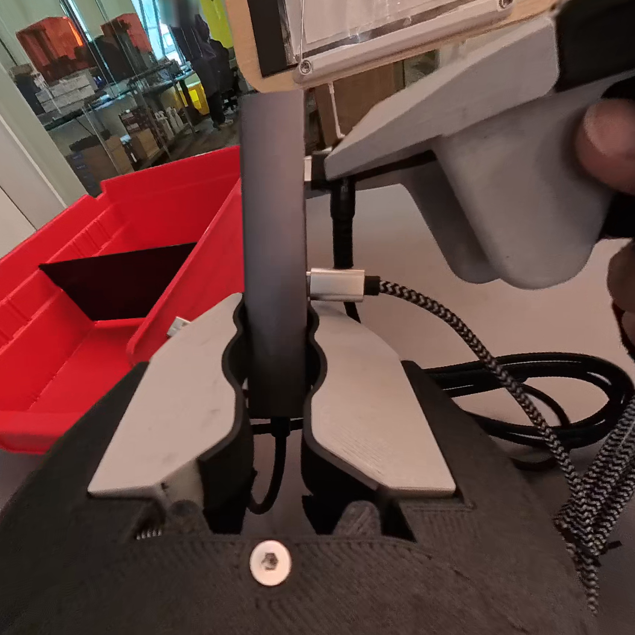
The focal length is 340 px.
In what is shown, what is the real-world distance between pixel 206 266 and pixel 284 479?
0.136 metres

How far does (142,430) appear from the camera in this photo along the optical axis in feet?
0.229

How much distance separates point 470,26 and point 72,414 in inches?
18.93

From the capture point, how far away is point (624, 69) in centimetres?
7.8

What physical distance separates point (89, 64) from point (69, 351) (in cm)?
411.5

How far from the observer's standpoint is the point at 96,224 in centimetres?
36.2

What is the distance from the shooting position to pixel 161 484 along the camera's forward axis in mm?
60

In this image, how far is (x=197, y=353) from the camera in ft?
0.306

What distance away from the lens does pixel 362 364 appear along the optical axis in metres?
0.094

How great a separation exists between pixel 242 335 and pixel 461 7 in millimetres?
421

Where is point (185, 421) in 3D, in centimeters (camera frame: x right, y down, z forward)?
(-3.0, 2.3, 7.3)

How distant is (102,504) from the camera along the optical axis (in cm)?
5.7

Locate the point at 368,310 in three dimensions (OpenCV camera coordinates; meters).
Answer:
(0.038, -0.005, 0.283)

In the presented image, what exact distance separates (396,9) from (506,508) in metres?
0.454

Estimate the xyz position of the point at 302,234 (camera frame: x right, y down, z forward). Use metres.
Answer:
(-0.006, -0.025, 0.107)

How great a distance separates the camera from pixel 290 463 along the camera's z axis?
0.652ft

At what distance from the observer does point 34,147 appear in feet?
8.597
